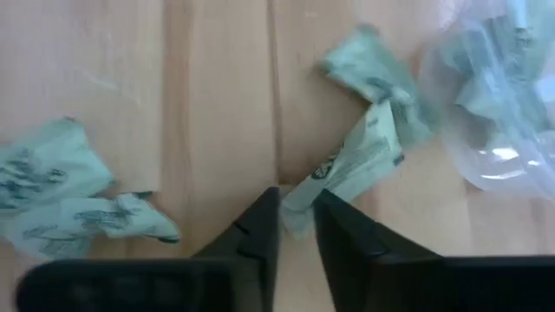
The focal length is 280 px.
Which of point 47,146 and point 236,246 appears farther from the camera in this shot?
point 47,146

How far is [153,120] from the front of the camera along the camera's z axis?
0.11 m

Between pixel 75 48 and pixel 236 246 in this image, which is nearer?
pixel 236 246

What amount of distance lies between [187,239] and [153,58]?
0.07 m

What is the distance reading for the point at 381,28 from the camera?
0.13m

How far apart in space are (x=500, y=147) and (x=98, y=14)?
0.18 meters

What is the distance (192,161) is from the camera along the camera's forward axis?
10.8 cm

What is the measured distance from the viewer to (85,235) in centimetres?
8.9

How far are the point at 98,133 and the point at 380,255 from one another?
0.10 m

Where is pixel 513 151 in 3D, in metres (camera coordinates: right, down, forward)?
(0.110, -0.001, 0.129)

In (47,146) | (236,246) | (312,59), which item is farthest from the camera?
(312,59)

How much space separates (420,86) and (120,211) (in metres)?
0.13

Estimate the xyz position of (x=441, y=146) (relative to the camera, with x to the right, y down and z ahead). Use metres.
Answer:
(0.076, -0.004, 0.129)

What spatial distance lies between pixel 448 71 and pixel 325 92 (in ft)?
0.18

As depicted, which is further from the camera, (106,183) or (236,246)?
(106,183)

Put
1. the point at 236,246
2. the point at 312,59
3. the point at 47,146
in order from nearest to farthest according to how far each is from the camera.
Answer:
the point at 236,246, the point at 47,146, the point at 312,59

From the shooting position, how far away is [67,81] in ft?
0.34

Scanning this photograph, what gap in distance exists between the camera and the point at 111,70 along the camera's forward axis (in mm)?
108

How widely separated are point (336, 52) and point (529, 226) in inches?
4.79

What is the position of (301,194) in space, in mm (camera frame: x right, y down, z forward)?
(10, 15, 104)

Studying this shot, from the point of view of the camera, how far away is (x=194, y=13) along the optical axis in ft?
0.39

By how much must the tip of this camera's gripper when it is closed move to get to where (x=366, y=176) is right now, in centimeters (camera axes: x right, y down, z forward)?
(2.5, -1.0, 0.1)

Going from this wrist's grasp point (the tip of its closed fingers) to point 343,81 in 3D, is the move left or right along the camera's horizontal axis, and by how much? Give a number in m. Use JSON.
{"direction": "right", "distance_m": 0.019}

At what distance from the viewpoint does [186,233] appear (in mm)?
104

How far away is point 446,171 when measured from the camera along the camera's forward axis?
128mm

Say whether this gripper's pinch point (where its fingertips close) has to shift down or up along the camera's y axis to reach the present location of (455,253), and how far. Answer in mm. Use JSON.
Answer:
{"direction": "down", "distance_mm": 25}

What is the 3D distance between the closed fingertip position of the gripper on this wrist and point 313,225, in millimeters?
10
